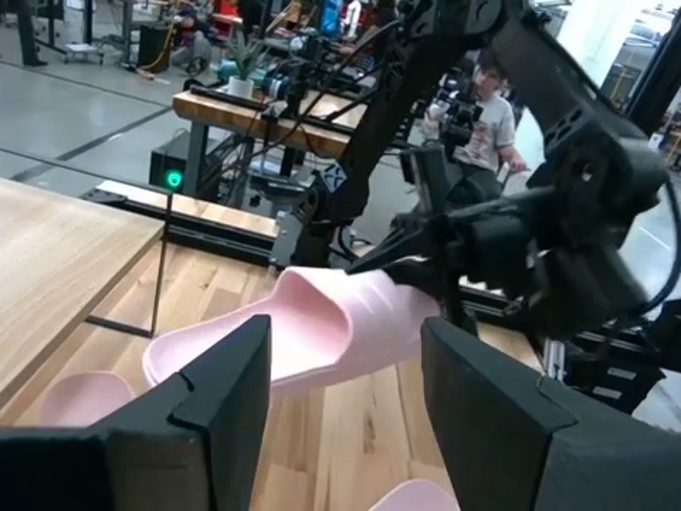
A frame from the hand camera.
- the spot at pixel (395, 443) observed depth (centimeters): 48
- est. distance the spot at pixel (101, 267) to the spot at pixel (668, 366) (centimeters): 87
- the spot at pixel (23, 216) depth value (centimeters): 39
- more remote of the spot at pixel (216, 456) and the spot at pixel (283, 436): spot at pixel (283, 436)
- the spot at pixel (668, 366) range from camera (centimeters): 79
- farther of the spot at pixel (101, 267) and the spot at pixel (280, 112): spot at pixel (280, 112)
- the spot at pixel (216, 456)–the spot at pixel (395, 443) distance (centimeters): 46
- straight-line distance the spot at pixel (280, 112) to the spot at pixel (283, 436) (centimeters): 155
